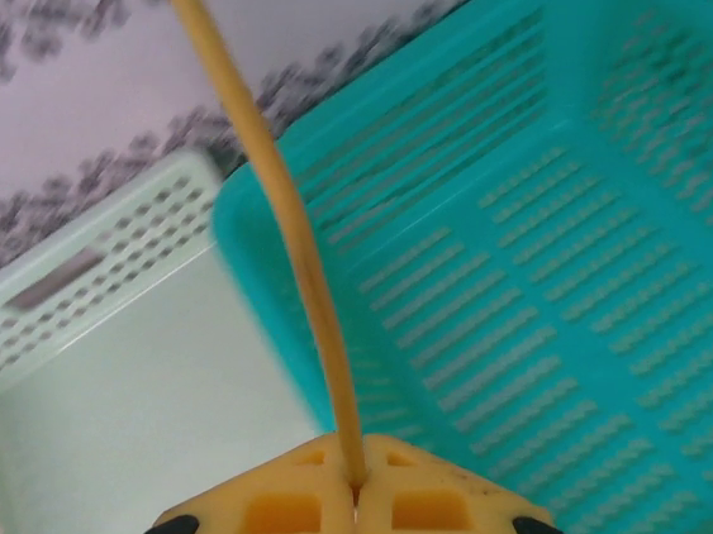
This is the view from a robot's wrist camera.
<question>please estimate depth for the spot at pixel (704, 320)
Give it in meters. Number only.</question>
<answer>0.275</answer>
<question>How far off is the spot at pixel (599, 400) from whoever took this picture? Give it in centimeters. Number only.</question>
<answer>27.4</answer>
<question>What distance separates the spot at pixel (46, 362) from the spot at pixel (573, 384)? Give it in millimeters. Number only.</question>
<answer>364</answer>
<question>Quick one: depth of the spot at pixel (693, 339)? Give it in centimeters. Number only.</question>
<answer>27.4</answer>
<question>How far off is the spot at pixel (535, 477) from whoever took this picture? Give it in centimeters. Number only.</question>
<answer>26.8</answer>
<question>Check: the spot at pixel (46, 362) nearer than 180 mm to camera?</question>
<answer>nope</answer>
